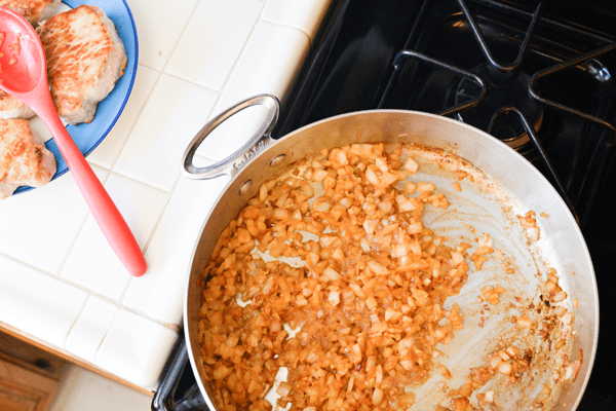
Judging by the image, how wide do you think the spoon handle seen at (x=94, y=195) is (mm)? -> 19
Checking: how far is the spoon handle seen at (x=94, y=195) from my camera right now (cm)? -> 46.5
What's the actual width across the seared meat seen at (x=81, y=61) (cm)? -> 6.9
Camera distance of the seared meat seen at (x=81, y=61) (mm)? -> 493
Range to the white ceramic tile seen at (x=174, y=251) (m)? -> 0.499
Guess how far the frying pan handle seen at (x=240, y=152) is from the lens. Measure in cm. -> 46.6
